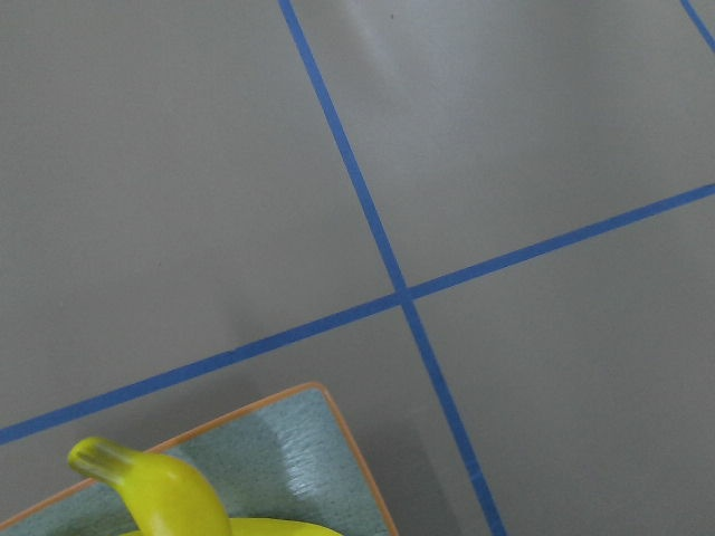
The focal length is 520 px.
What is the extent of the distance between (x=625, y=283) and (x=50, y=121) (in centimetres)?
48.2

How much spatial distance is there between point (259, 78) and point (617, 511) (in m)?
0.442

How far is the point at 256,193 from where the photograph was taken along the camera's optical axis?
0.412 meters

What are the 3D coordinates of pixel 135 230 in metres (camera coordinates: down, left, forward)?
(-0.030, 0.167, 0.391)

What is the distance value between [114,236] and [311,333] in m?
0.164

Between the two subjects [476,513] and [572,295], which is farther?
[572,295]

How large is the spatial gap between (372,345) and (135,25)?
13.31 inches

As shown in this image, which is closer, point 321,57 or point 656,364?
point 656,364

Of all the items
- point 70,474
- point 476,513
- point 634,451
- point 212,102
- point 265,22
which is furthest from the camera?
point 265,22

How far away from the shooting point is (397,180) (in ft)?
1.417

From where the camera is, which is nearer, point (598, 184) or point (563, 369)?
point (563, 369)

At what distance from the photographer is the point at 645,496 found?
384 millimetres

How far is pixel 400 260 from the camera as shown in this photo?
0.412 metres

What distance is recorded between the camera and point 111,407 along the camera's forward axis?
355 millimetres

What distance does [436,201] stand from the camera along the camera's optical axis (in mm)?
431

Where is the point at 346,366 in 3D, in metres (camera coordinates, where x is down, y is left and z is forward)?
(0.071, 0.008, 0.383)

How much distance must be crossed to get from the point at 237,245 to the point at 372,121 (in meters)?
0.158

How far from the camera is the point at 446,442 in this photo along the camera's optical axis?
0.377 meters

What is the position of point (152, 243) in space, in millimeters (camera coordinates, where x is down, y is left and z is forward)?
(-20, 154, 390)

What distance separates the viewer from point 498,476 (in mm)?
375

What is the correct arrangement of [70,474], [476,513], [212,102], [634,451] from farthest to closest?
[212,102] > [634,451] > [476,513] > [70,474]

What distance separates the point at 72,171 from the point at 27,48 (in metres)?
0.121

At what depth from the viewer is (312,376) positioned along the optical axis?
1.239ft
